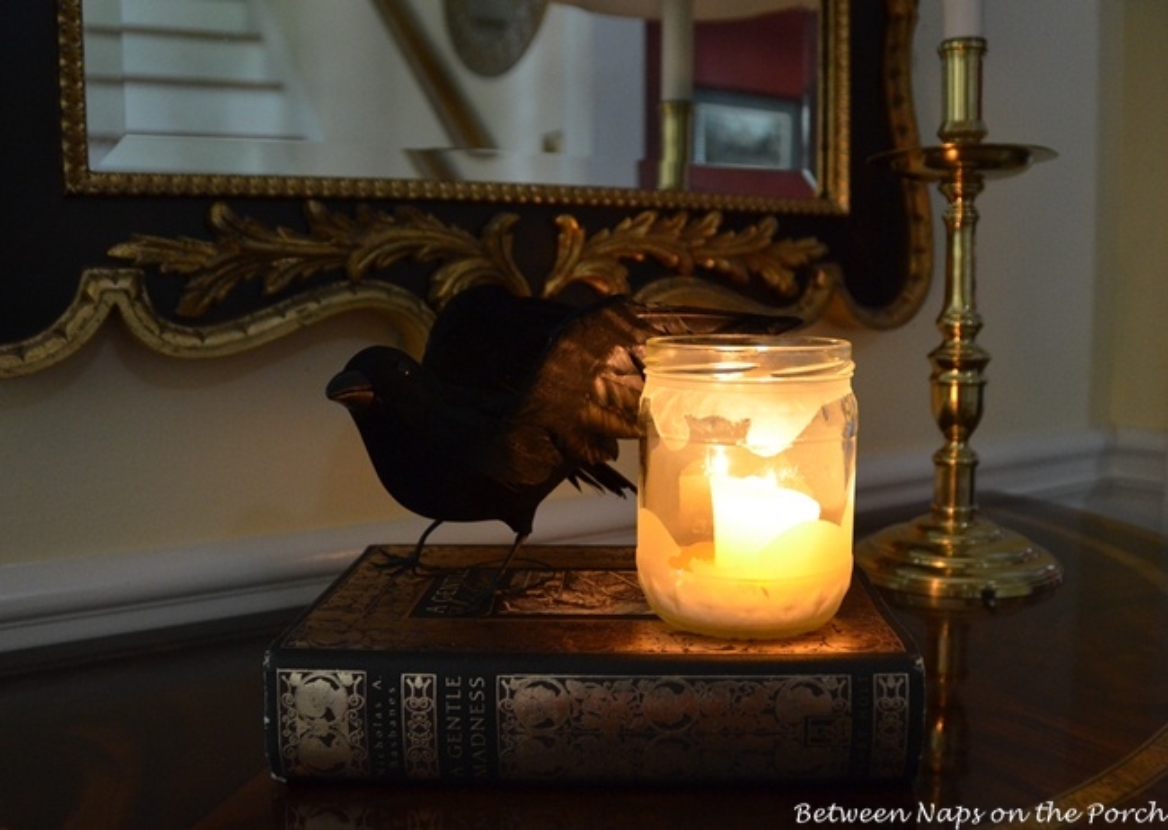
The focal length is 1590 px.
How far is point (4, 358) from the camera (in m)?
0.700
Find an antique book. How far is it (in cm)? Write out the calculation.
Pixel: (572, 681)
Endpoints: (265, 665), (922, 703)
Apparent size = √((922 - 265)² + (703 - 665)²) = 658 px
Physical size ≈ 22.9 cm
Distance = focal length · physical size / apparent size = 1590 · 22.9 / 658 = 55.3 cm
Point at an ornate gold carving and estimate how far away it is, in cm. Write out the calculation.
Pixel: (466, 250)
Endpoints: (110, 250), (822, 250)
Apparent size = 822 - 110 = 712 px
Physical size ≈ 35.3 cm
Distance = focal length · physical size / apparent size = 1590 · 35.3 / 712 = 78.8 cm
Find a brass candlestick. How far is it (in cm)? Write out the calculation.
Pixel: (958, 378)
Endpoints: (958, 599), (964, 38)
Apparent size = √((964 - 958)² + (599 - 38)²) = 561 px
Physical size ≈ 27.8 cm
Distance = focal length · physical size / apparent size = 1590 · 27.8 / 561 = 78.8 cm
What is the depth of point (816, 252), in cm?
90.8
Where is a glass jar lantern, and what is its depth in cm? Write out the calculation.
Pixel: (748, 482)
Endpoints: (741, 636), (752, 338)
Apparent size = √((752 - 741)² + (636 - 338)²) = 298 px
Physical size ≈ 11.2 cm
Distance = focal length · physical size / apparent size = 1590 · 11.2 / 298 = 59.8 cm
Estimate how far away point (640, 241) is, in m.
0.844
